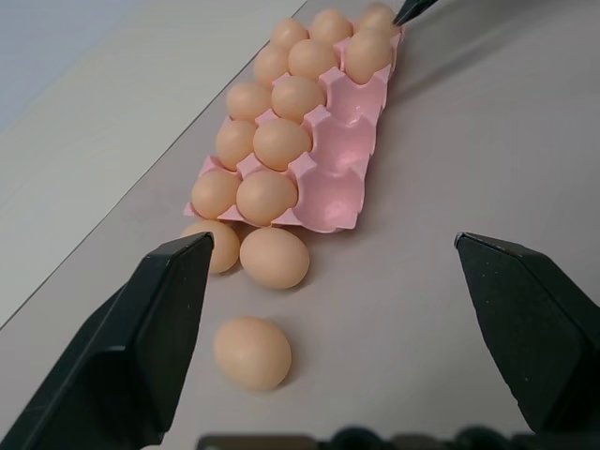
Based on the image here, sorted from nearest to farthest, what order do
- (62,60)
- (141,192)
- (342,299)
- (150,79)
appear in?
(342,299), (141,192), (150,79), (62,60)

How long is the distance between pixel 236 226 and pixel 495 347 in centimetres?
21.9

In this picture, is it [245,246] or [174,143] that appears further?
[174,143]

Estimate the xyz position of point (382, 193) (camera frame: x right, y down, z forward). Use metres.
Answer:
(0.057, -0.023, 0.259)

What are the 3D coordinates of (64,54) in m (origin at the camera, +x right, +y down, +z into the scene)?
(-0.386, -0.281, 0.595)

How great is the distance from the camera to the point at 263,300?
0.810 ft

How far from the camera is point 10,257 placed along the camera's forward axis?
377mm

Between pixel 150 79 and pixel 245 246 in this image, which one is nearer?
pixel 245 246

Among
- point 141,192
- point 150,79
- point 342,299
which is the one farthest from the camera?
point 150,79

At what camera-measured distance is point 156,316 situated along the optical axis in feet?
0.213

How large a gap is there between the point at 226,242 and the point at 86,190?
226 millimetres

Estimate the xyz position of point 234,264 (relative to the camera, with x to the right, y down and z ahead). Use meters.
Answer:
(-0.048, 0.028, 0.272)

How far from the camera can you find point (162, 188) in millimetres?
347

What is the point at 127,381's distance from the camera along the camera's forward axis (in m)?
0.061

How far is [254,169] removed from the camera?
0.883ft

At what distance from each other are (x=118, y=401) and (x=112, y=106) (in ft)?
1.644

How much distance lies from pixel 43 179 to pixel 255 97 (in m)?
0.307

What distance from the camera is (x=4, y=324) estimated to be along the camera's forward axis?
1.076 ft

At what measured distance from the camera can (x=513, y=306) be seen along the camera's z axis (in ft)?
0.256

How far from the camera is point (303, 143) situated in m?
0.265

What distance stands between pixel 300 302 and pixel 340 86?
0.556 feet

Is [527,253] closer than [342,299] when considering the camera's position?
Yes

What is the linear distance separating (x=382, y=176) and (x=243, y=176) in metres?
0.101
